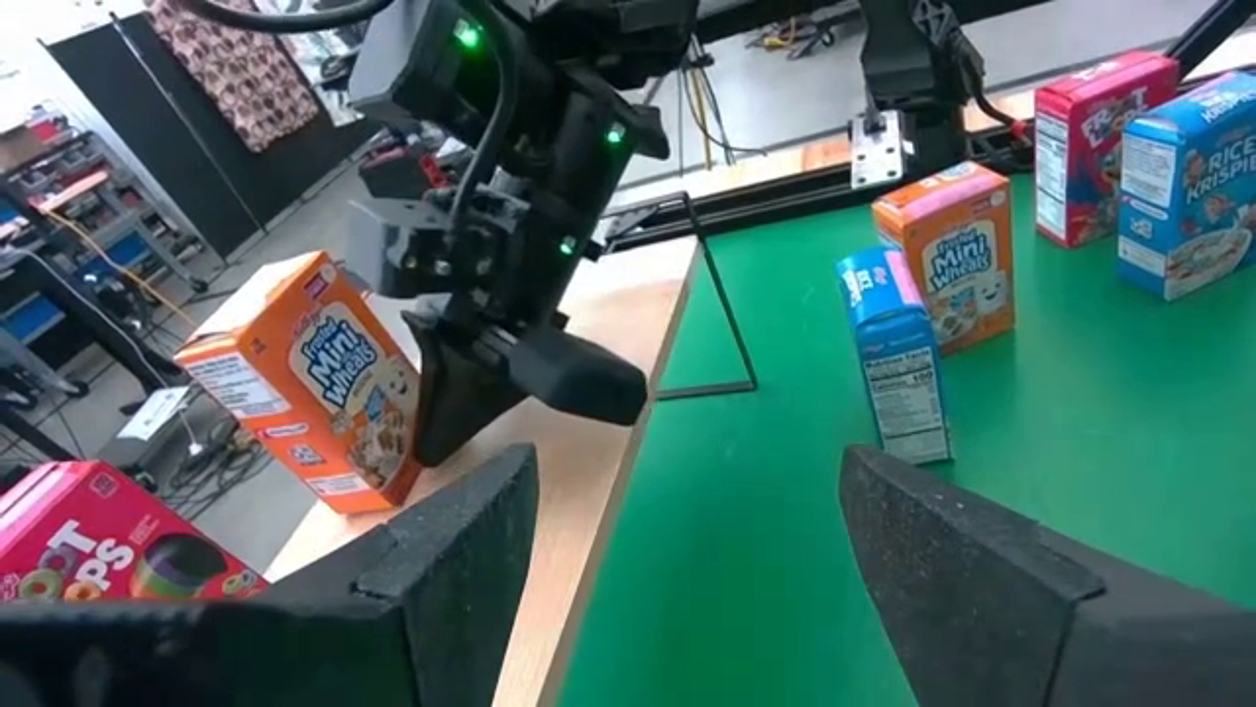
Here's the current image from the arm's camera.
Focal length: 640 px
> Want the blue cereal box at pixel 888,313 farther from the image centre? Push it from which side, right or left?
left
> If the photo were mistakenly rotated 180 degrees and then flipped top-to-bottom, which side of centre would the pink-red box at pixel 99,543 be on, left or right?
right
